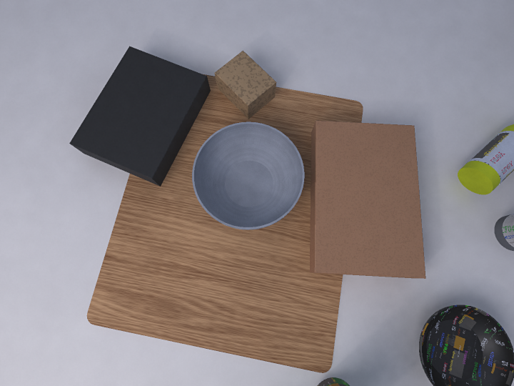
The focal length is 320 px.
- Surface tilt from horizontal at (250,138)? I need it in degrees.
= 51
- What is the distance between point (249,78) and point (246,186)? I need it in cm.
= 15.2
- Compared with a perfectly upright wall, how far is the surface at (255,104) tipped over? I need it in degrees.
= 1
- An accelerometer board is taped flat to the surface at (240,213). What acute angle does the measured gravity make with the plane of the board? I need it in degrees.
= 57
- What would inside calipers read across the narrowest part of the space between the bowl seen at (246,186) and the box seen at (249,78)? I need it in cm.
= 2.9
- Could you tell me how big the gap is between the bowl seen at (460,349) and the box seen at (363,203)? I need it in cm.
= 4.0
